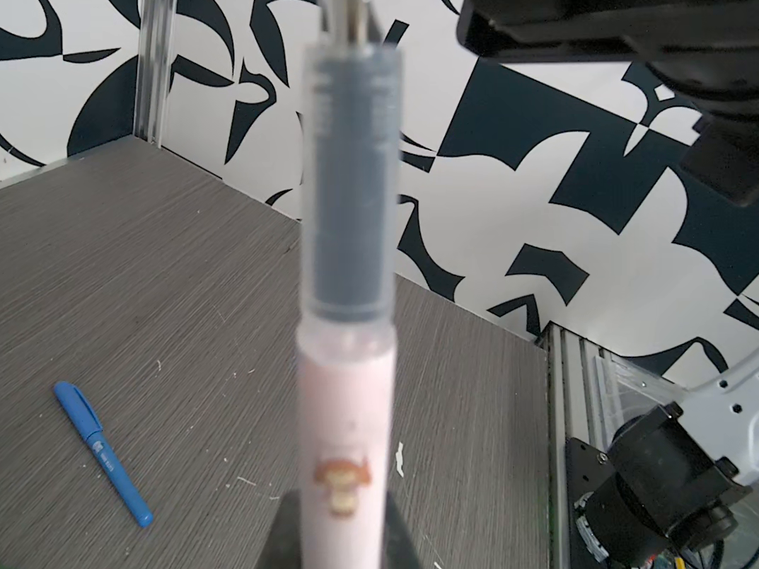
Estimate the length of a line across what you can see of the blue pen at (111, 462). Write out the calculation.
Physical size: about 13.7 cm
Opposite edges: (61, 381), (149, 523)
Size in pixels = sqrt((149 - 61)^2 + (523 - 381)^2) = 167 px
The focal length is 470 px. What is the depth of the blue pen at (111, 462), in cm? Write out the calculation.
Distance from the camera = focal length * physical size / size in pixels = 470 * 13.7 / 167 = 38.6 cm
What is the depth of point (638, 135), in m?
0.579
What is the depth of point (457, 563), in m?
0.397
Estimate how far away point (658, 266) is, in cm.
63.3
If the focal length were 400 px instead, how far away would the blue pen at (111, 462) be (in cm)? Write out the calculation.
Distance from the camera = focal length * physical size / size in pixels = 400 * 13.7 / 167 = 32.8 cm
